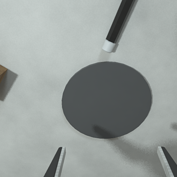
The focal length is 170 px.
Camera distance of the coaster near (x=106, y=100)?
From where the picture was taken, the coaster near (x=106, y=100) is about 184 millimeters away.
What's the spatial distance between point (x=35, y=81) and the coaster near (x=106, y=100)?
A straight line from point (x=35, y=81) to the coaster near (x=106, y=100) would be 78 millimeters long.
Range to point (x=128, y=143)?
The camera is separated from point (x=128, y=143) by 219 millimeters.
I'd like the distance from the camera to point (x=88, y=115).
Measured from the camera, point (x=88, y=115) is 194 millimeters away.
